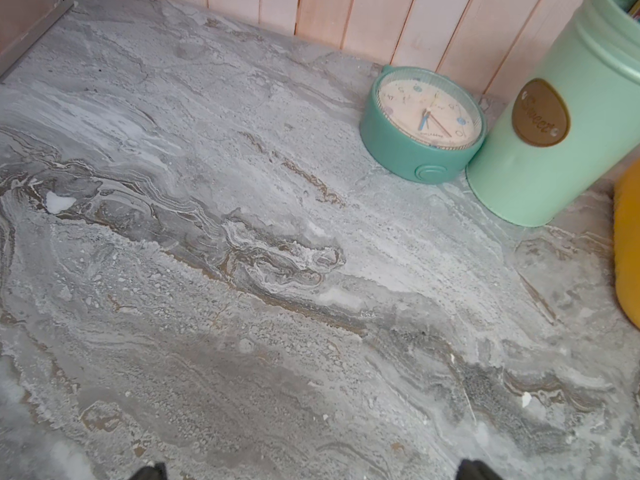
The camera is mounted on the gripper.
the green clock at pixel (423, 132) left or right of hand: right
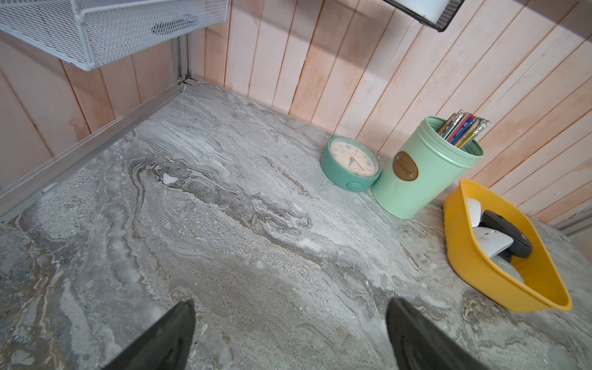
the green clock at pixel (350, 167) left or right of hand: right
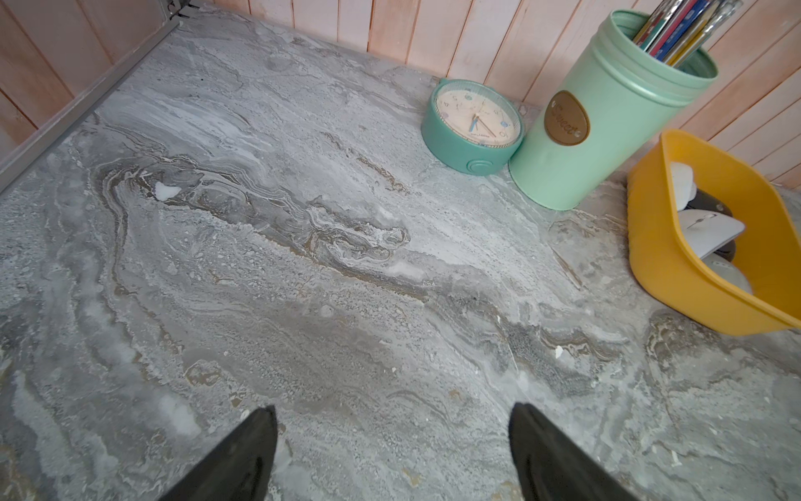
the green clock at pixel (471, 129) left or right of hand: right
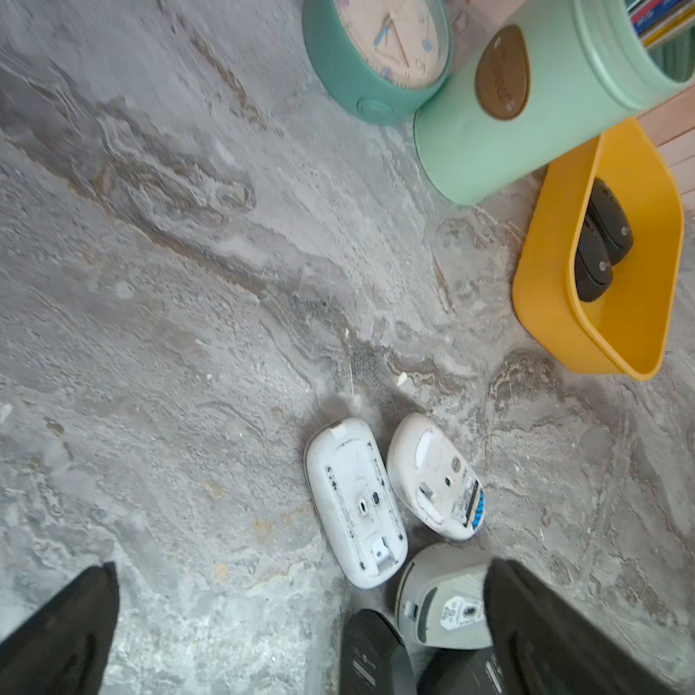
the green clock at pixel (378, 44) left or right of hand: right
